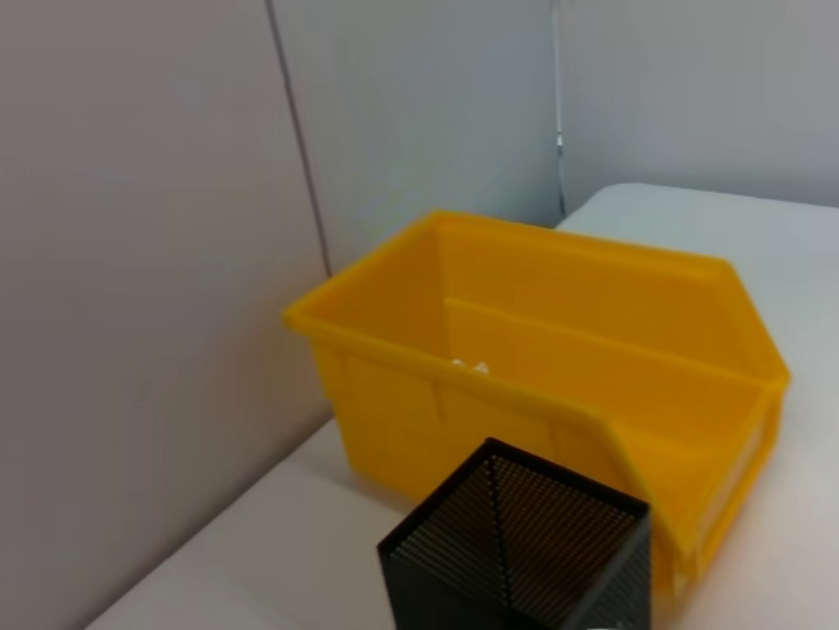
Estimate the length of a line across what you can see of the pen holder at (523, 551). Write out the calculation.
True span ≈ 9.2 cm
Edge pixels: (388, 534), (649, 534)
Span in the image = 649 − 388 = 261 px
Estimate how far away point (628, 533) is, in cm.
29.7
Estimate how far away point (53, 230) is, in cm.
35.9
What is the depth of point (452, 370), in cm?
35.9
